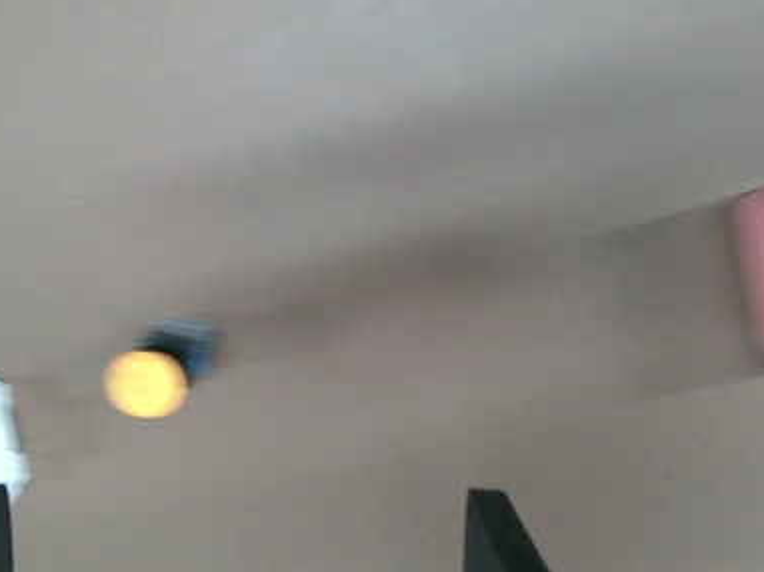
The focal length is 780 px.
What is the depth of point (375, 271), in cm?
48.8
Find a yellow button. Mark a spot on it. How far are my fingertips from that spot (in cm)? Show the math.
Where the fingertips would meet: at (246, 509), depth ≈ 16.4 cm
Yellow button: at (147, 385), depth ≈ 43.5 cm
Forward = object depth - fingertip depth = 43.5 - 16.4 = 27.1 cm
Right of the fingertips ≈ -7.4 cm
Down from the fingertips ≈ 2.9 cm
Total distance = √(forward² + right² + down²) = √(27.1² + (-7.4)² + 2.9²) = 28.2 cm
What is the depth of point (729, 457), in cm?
48.7
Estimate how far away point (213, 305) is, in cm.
50.5
